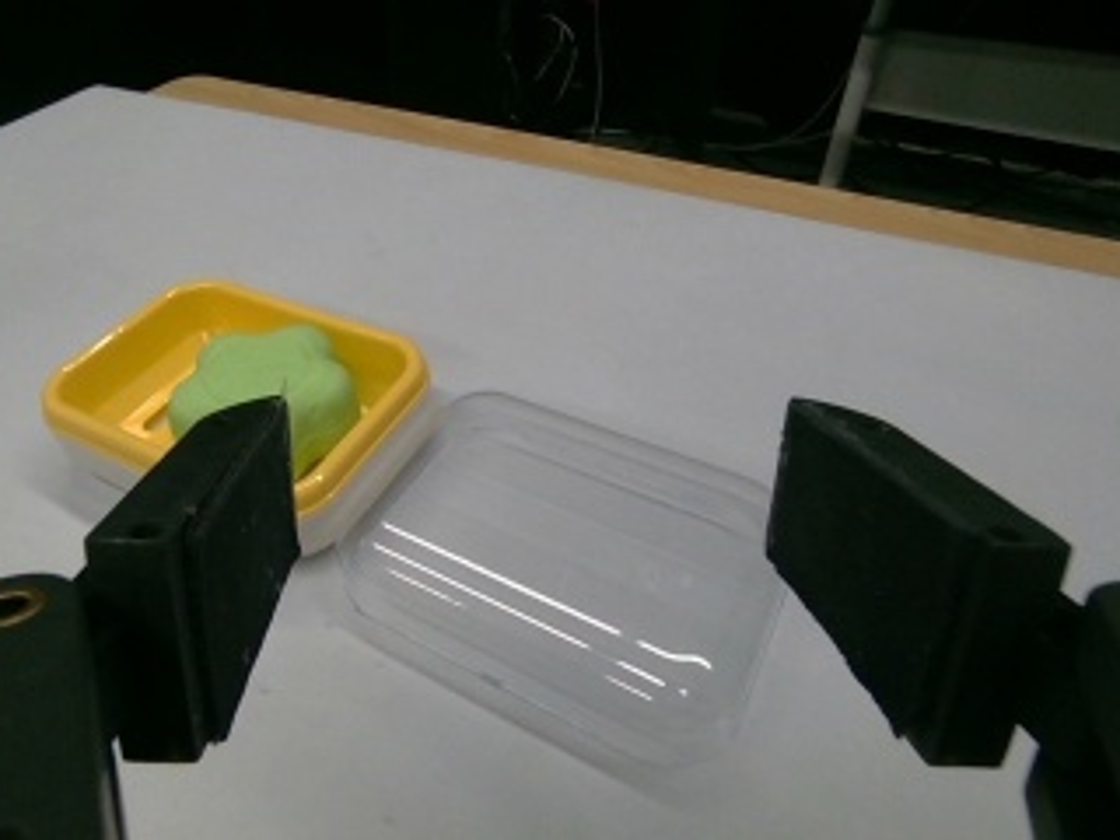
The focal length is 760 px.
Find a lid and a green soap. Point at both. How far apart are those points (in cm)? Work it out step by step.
Lid: pixel (558, 568), depth ≈ 25.1 cm
Green soap: pixel (253, 365), depth ≈ 26.6 cm
Gap in the image plane ≈ 12.5 cm
Depth gap = 26.6 - 25.1 = 1.5 cm
Total distance = √(gap in the image plane² + depth gap²) = √(12.5² + 1.5²) = 12.6 cm
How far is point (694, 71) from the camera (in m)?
1.58
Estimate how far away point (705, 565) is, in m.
0.25
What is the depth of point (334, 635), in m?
0.24
